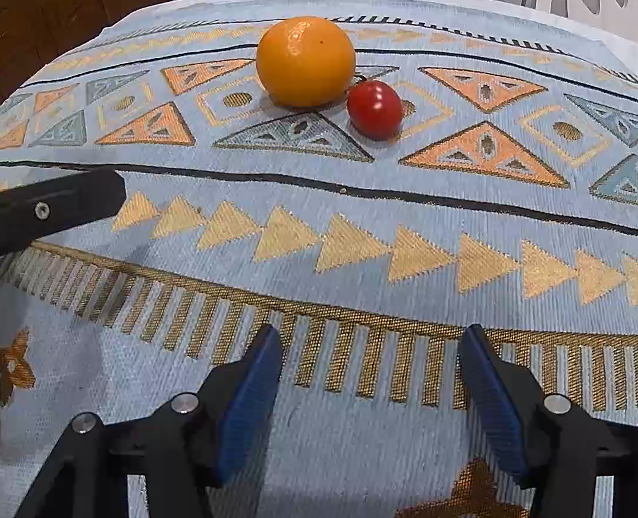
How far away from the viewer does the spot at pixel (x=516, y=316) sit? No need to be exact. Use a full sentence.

Judging by eye, the spot at pixel (x=516, y=316) is 12 cm from the camera.

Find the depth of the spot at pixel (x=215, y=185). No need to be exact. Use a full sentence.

The camera is separated from the spot at pixel (x=215, y=185) by 17 cm.

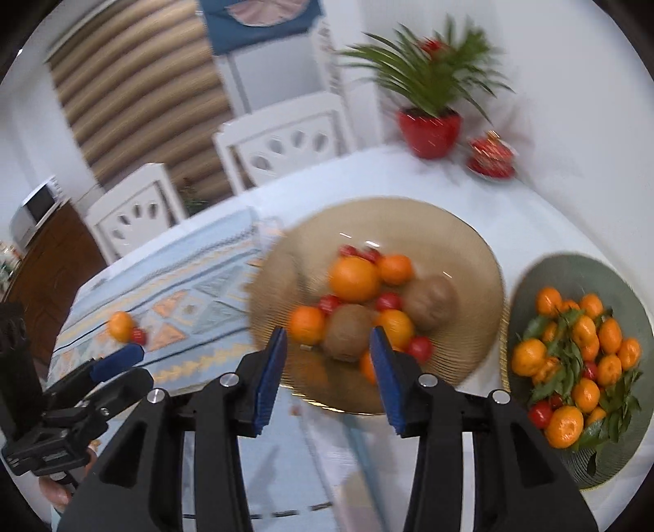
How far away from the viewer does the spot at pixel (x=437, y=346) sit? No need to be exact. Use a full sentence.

Judging by eye, the spot at pixel (x=437, y=346) is 24 cm from the camera.

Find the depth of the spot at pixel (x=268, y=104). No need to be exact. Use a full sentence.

The camera is separated from the spot at pixel (x=268, y=104) by 90 cm.

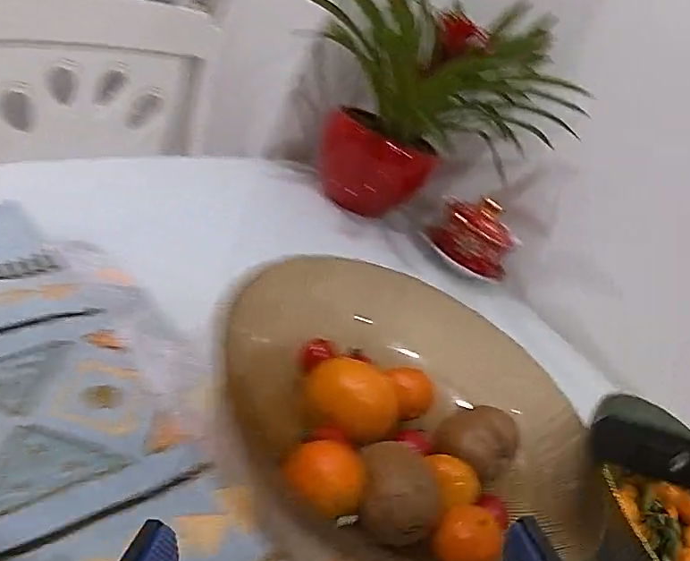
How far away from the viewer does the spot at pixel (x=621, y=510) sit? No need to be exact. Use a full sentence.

Judging by eye, the spot at pixel (x=621, y=510) is 30 cm from the camera.

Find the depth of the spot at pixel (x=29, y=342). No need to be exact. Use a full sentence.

The camera is separated from the spot at pixel (x=29, y=342) by 28 cm.

